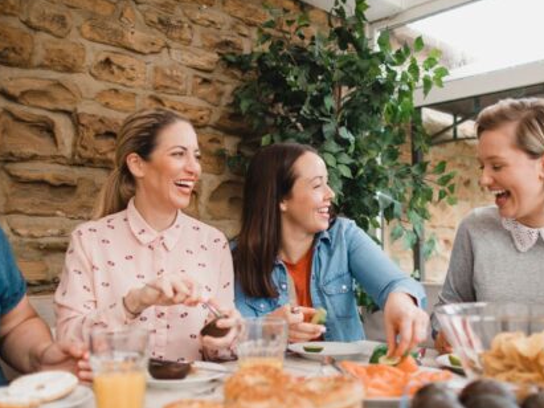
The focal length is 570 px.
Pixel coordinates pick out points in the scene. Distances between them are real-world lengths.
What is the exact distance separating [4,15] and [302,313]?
173cm

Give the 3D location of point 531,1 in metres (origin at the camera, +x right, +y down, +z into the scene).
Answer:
(1.42, -1.10, 3.20)

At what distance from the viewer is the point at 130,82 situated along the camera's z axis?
108 inches

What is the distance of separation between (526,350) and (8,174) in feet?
6.80

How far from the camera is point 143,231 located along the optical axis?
1.90 m

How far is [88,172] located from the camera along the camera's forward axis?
2579 mm

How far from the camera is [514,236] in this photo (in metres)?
1.90

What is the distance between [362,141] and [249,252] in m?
1.07

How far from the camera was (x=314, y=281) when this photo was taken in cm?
229

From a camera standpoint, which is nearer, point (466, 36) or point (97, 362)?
point (97, 362)

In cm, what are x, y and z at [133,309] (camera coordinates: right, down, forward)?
(-36, 28, 149)

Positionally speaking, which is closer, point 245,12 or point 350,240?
point 350,240

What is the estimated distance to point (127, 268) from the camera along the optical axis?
1.83m

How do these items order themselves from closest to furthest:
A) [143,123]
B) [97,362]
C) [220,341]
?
[97,362] → [220,341] → [143,123]

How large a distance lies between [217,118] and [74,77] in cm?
79

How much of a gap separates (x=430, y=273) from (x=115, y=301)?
2475mm

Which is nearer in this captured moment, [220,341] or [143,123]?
[220,341]

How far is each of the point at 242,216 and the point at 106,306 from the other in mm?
894

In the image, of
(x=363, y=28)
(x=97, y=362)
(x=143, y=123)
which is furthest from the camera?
(x=363, y=28)

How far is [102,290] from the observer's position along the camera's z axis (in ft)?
5.80

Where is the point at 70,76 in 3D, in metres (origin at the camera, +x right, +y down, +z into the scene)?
(-0.89, -0.56, 2.55)

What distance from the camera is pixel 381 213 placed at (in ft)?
11.2

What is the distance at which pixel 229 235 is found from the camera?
10.3 feet
